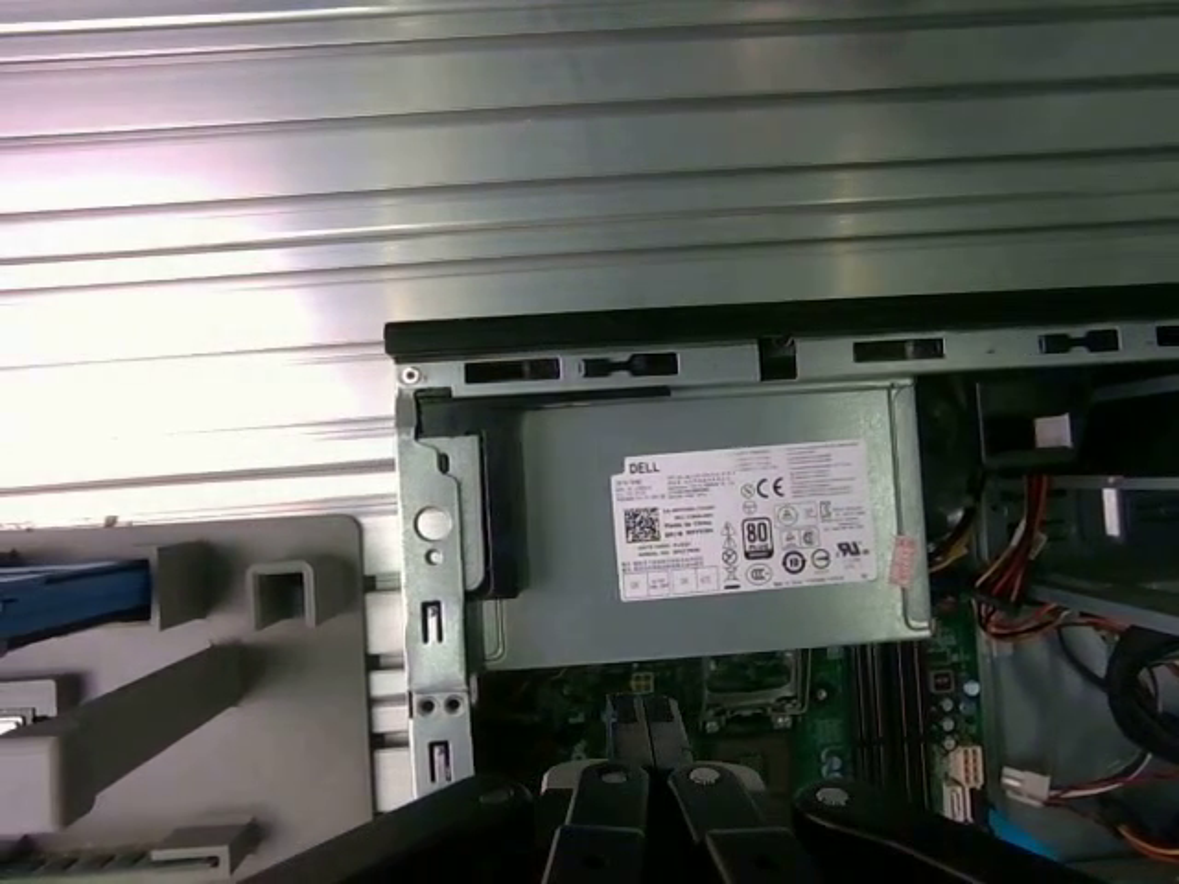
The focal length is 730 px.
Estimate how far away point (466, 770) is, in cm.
19.6
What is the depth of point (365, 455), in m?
0.373
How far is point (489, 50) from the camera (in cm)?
38.4
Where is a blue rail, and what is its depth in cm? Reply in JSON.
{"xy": [74, 597], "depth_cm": 27.9}
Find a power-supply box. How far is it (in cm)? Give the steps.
Position in the image: (737, 525)
Opposite edges: (523, 535), (920, 505)
Size in pixels = √((920 − 523)² + (535 − 505)²) = 398 px
Real size ≈ 11.9 cm
Depth = focal length × real size ÷ size in pixels = 730 × 11.9 ÷ 398 = 21.8 cm
